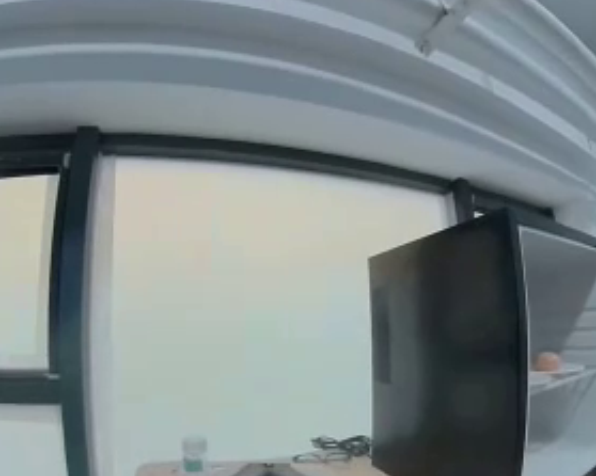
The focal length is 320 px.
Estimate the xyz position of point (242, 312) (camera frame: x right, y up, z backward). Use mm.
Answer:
(-191, -257, -1083)

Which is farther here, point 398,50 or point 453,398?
point 398,50

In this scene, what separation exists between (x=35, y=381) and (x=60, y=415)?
0.449 ft

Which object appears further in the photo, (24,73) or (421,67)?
(421,67)

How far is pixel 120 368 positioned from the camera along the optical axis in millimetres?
890

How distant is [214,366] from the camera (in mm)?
996

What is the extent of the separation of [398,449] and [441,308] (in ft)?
0.95

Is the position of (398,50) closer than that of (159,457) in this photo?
No

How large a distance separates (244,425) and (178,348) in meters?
0.36

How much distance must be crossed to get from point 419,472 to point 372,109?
1.10 metres

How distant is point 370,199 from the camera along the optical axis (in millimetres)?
1431

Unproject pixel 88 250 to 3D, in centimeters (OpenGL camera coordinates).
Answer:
(-67.1, -1.8, -92.2)

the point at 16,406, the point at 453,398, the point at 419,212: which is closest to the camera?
the point at 453,398

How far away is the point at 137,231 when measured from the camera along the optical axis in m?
1.04

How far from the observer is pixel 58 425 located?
28.67 inches

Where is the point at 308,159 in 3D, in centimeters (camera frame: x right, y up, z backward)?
(4.5, 32.0, -132.6)

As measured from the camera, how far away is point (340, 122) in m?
1.16

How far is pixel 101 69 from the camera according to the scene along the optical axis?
2.726ft

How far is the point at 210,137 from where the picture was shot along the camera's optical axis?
1.19 meters

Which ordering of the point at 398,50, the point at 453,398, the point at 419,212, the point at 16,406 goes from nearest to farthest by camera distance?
the point at 453,398 → the point at 16,406 → the point at 398,50 → the point at 419,212

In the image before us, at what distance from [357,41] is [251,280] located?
0.92 metres

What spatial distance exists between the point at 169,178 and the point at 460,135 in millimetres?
1176

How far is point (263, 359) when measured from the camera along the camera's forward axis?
106.1 cm
